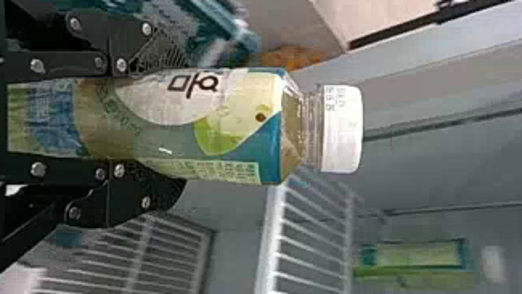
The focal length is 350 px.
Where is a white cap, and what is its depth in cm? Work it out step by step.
Location: (342, 138)
Edges: (341, 172), (343, 86)
Apparent size = sqrt((343 - 341)^2 + (172 - 86)^2) = 86 px
Physical size: about 3.8 cm
Distance = focal length * physical size / apparent size = 350 * 3.8 / 86 = 15.5 cm
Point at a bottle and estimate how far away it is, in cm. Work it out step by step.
Location: (212, 124)
Edges: (185, 69), (185, 177)
Apparent size = 177 - 69 = 108 px
Physical size: about 4.8 cm
Distance = focal length * physical size / apparent size = 350 * 4.8 / 108 = 15.6 cm
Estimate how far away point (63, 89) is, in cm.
15.3
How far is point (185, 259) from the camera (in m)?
0.80
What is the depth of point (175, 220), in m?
0.79
